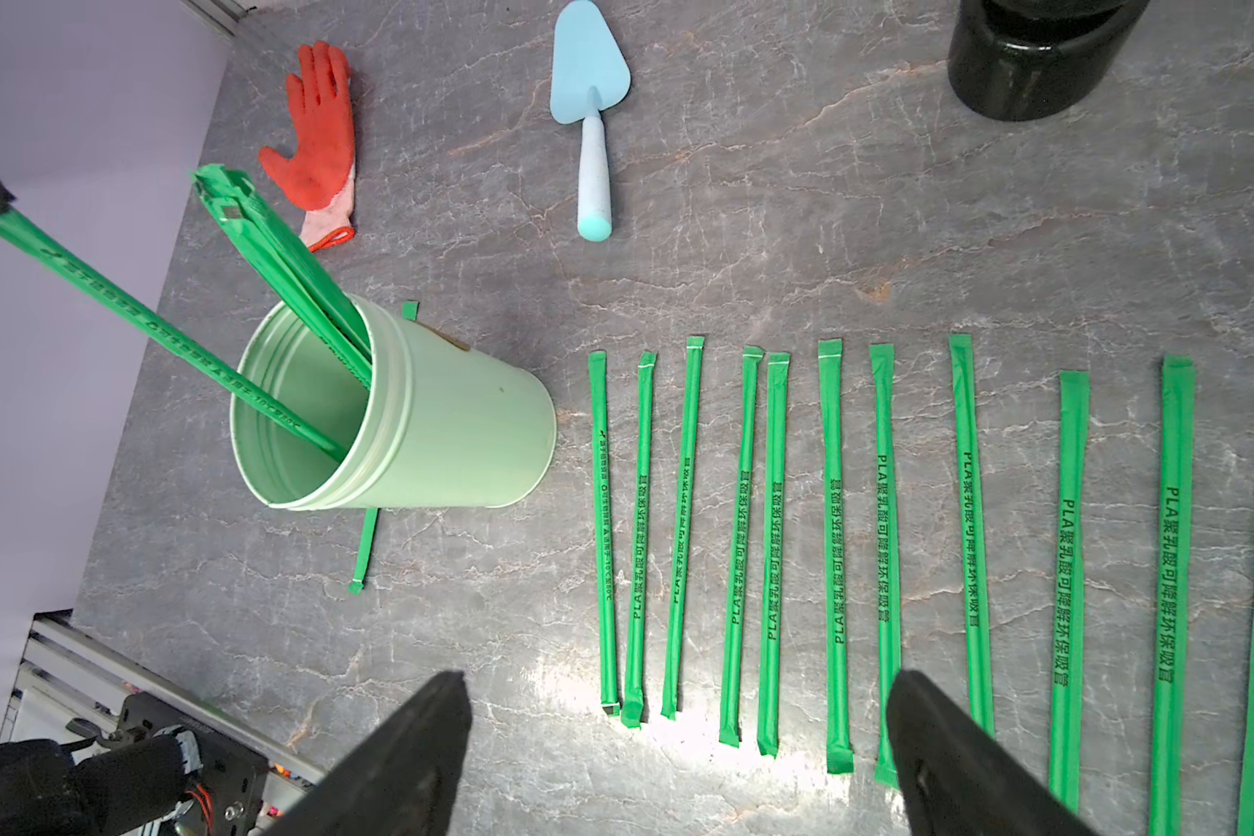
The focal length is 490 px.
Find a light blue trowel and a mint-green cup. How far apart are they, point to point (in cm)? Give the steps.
Light blue trowel: at (589, 65), depth ≈ 40.4 cm
Mint-green cup: at (448, 435), depth ≈ 28.5 cm
Difference in the image plane ≈ 28.9 cm
Depth difference = 40.4 − 28.5 = 11.9 cm
Straight-line distance = √(difference in the image plane² + depth difference²) = √(28.9² + 11.9²) = 31.3 cm
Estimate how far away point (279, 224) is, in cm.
19.8
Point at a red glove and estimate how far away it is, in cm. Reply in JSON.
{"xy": [312, 177], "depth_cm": 50.3}
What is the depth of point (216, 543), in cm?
47.9
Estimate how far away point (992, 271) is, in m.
0.30
